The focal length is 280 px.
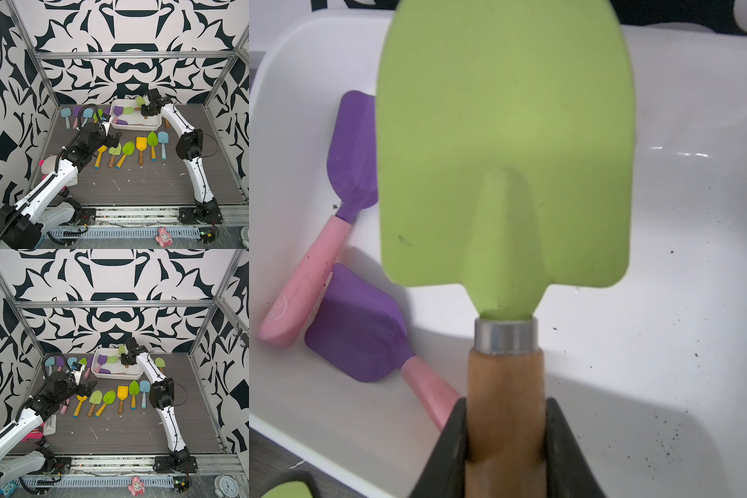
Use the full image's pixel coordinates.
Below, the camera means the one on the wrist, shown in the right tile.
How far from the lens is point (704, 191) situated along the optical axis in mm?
178

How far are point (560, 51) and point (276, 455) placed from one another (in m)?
0.354

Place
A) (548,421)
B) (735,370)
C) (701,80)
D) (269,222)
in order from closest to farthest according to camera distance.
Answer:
1. (548,421)
2. (701,80)
3. (735,370)
4. (269,222)

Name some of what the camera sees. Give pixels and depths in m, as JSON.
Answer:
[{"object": "light-green shovel", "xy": [504, 150], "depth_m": 0.078}]

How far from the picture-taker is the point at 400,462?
0.166 m

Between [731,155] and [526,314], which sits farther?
[731,155]

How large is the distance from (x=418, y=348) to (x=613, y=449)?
15.2cm

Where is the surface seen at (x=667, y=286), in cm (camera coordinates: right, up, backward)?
(11.1, -2.3, -17.9)

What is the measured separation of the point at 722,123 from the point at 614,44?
124 mm

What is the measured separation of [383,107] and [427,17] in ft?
0.088

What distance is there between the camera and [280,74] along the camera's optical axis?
19.9cm

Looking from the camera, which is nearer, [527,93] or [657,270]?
[527,93]

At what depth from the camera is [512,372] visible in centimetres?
7.0

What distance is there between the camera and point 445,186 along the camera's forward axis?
0.080 meters

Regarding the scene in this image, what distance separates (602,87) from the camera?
0.080m

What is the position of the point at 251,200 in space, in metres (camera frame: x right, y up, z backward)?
(-0.171, 0.031, -0.203)

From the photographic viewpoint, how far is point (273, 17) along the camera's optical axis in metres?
0.291

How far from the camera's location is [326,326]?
9.24 inches
